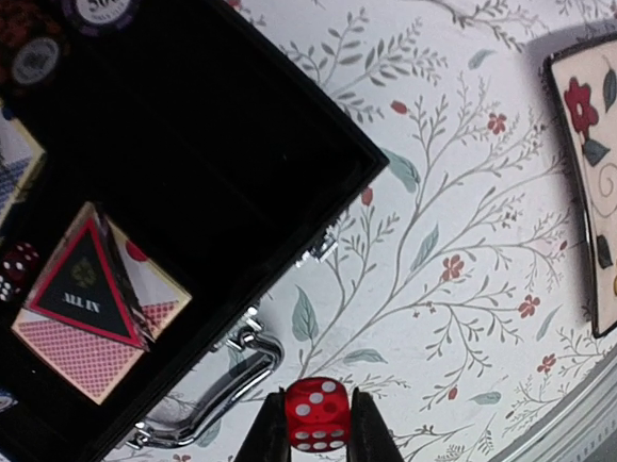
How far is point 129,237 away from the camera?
148mm

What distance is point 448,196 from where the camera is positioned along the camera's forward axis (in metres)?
0.188

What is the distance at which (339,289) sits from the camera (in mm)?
190

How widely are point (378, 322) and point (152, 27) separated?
0.635 ft

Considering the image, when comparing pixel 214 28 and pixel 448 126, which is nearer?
pixel 214 28

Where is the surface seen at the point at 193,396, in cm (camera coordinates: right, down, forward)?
(-6.8, 9.7, 19.2)

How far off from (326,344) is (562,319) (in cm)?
17.8

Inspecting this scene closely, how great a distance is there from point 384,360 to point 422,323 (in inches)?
1.24

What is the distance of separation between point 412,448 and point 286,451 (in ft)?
0.672

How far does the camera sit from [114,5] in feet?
0.425

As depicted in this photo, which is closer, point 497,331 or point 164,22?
point 164,22

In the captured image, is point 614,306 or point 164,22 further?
point 614,306

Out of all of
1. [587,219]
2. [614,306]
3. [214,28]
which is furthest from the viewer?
[614,306]

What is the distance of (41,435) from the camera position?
0.170 metres

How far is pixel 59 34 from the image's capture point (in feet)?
0.406

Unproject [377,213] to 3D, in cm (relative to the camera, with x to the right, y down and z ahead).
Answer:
(3.6, -0.9, 18.5)

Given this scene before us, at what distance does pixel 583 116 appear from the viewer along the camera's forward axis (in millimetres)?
178

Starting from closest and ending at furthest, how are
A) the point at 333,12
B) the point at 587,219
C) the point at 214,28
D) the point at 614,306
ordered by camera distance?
the point at 214,28, the point at 333,12, the point at 587,219, the point at 614,306

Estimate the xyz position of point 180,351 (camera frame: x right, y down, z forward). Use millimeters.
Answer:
(-57, 54, 149)

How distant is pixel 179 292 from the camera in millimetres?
153

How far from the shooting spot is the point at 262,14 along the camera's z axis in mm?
159

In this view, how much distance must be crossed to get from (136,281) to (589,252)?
0.861 feet

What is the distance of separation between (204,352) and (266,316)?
44 mm
